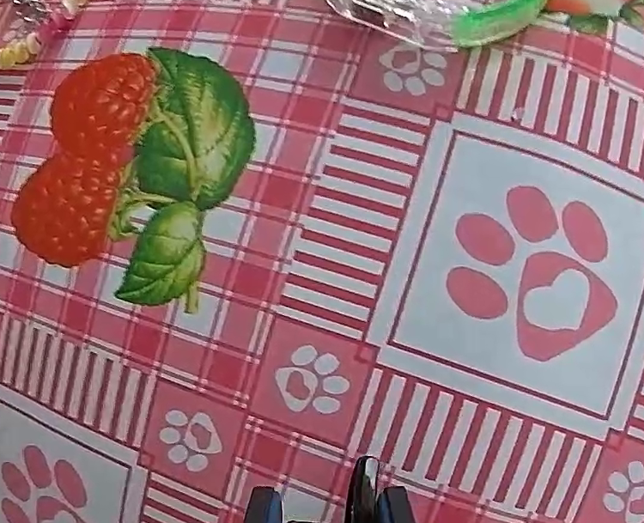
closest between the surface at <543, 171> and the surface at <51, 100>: surface at <543, 171>
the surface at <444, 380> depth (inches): 5.3
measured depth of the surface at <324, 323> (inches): 5.6
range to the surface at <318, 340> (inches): 5.6
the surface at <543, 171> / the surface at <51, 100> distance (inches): 6.6
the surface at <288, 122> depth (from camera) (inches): 6.0
